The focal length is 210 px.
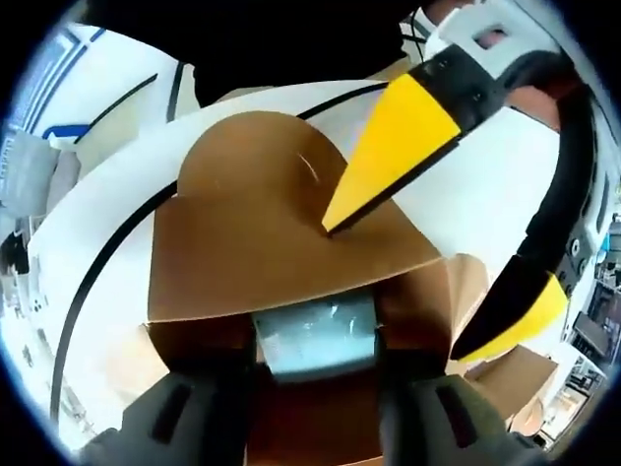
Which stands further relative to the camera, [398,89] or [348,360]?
[348,360]

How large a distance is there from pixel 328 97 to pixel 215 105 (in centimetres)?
8.9

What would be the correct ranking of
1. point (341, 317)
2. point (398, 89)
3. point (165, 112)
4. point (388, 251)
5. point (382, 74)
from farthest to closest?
point (382, 74) → point (165, 112) → point (341, 317) → point (388, 251) → point (398, 89)

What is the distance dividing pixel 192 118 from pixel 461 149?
0.23 m

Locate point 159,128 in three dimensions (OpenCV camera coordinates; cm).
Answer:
(-13.3, -9.2, 13.0)

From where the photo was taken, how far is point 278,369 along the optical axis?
113 mm

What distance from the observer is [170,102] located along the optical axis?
20.6 cm

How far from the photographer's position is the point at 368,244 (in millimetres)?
63

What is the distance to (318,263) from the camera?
59mm

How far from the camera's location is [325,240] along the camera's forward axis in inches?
2.52

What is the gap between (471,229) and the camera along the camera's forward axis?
130 mm

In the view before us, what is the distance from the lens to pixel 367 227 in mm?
68

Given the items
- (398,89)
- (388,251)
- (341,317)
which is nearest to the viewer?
(398,89)

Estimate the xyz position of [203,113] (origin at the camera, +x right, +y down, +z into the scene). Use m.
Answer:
(-0.086, -0.095, 0.130)

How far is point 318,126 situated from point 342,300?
114mm

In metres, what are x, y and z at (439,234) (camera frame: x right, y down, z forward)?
(0.093, 0.001, 0.130)

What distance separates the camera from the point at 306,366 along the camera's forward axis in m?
0.11

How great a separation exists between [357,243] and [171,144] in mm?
162

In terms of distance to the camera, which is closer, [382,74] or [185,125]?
[185,125]

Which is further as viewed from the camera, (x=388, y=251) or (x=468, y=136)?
(x=468, y=136)

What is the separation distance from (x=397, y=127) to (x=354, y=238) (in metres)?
0.04

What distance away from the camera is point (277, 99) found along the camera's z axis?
0.428 feet

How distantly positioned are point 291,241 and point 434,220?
0.12 m
